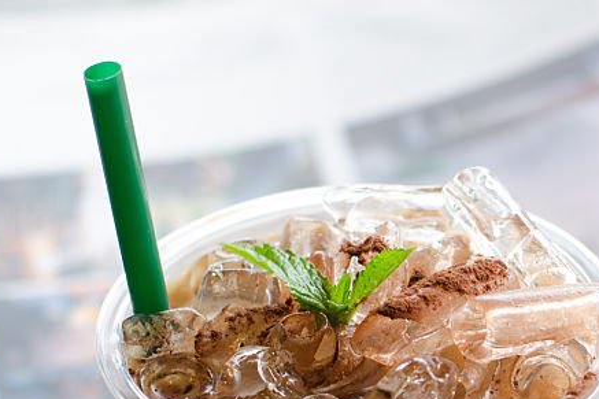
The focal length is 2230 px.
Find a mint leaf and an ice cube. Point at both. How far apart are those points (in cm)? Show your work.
Mint leaf: pixel (318, 283), depth ≈ 41.5 cm
Ice cube: pixel (531, 318), depth ≈ 41.1 cm
Difference across the image ≈ 4.0 cm
Depth difference = 41.5 - 41.1 = 0.4 cm
Distance = sqrt(difference across the image^2 + depth difference^2) = sqrt(4.0^2 + 0.4^2) = 4.0 cm
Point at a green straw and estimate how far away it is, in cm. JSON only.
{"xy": [128, 185], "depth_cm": 40.2}
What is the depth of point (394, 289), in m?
0.419
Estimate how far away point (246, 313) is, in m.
0.417
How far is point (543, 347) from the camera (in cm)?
41.1
